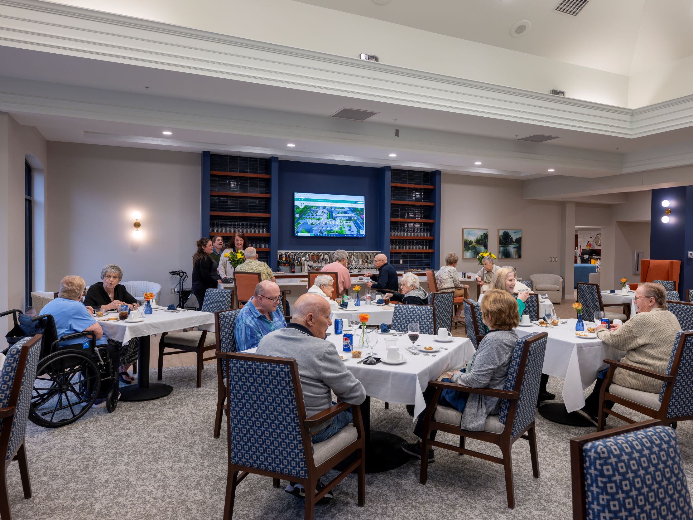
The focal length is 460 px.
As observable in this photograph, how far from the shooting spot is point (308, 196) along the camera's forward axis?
10.2m

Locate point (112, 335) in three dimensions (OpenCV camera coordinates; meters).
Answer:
(-2.26, 0.73, 4.50)

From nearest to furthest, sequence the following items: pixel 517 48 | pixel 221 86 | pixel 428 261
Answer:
pixel 221 86 → pixel 517 48 → pixel 428 261

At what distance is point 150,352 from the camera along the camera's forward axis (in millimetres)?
6254

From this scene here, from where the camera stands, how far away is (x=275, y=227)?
9.74 metres

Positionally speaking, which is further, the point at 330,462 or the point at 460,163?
the point at 460,163

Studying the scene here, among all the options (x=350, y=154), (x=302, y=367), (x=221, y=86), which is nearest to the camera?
(x=302, y=367)

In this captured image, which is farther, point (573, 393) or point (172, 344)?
point (172, 344)

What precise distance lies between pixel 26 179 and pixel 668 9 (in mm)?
10714

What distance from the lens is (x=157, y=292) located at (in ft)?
26.8

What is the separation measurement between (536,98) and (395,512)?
6.78 m

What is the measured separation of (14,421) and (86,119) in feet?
16.3

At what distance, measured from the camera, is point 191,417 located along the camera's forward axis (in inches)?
167

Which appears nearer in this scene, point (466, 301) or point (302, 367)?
point (302, 367)

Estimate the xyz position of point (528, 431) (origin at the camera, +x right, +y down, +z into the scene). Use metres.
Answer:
(1.25, 1.18, 3.12)

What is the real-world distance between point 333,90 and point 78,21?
2.92 m

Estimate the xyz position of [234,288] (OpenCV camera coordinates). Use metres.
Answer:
(-1.69, 0.44, 7.03)

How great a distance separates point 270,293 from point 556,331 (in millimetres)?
2589

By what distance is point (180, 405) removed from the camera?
4.54 m

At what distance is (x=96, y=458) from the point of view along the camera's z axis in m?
3.44

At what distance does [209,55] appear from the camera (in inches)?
216

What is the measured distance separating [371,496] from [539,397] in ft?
8.00

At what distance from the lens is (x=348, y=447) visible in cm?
263
